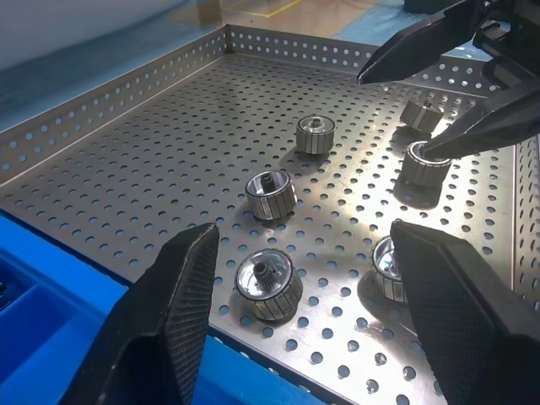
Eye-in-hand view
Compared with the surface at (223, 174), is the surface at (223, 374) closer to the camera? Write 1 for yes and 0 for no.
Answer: 1
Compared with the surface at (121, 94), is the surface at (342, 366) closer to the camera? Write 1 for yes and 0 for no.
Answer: 1
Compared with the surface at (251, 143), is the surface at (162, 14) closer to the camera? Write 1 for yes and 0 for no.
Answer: 0
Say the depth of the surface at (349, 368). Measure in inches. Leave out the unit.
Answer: 6.7
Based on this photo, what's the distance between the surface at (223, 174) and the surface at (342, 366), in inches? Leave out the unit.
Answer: 7.3
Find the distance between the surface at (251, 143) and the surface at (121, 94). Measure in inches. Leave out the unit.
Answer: 6.8
